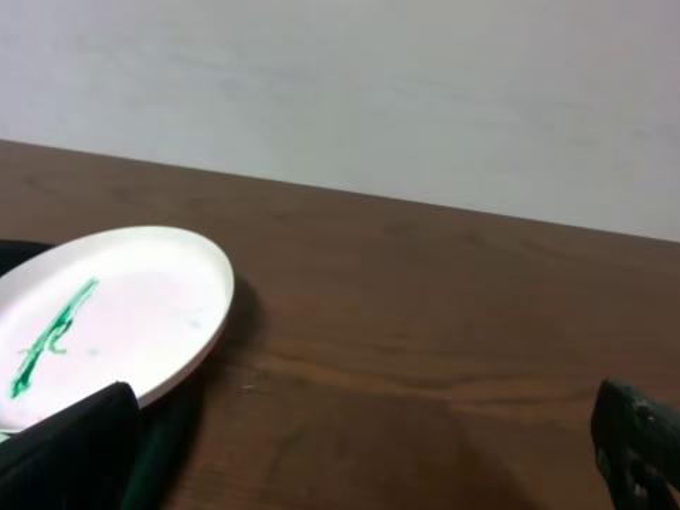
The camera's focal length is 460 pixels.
Operator: I'd like the distance from the camera to the white plate at [87, 326].
Robot: Along the camera's viewing axis, the white plate at [87, 326] is 322 millimeters out.
Operator: I'd like the distance from the camera to the spot at [472, 99].
Robot: Along the camera's viewing axis, the spot at [472, 99] is 540 millimeters out.
Operator: I'd like the distance from the camera to the spot at [619, 41].
Robot: Along the camera's viewing axis, the spot at [619, 41] is 488 millimeters out.
Operator: I'd like the distance from the camera to the spot at [316, 462].
Robot: Along the camera's viewing axis, the spot at [316, 462] is 271 millimeters out.
Operator: I'd like the distance from the camera to the spot at [616, 393].
Robot: Along the camera's viewing axis, the spot at [616, 393] is 84 millimeters out.
Operator: I'd like the distance from the camera to the spot at [19, 476].
Robot: Along the camera's viewing axis, the spot at [19, 476] is 66 millimeters out.
Operator: What distance is the spot at [159, 70] from the camera at?
Robot: From where the picture was taken, the spot at [159, 70] is about 578 millimeters away.
Operator: depth from camera for the spot at [173, 122]
Robot: The camera is separated from the spot at [173, 122] by 609 millimeters.
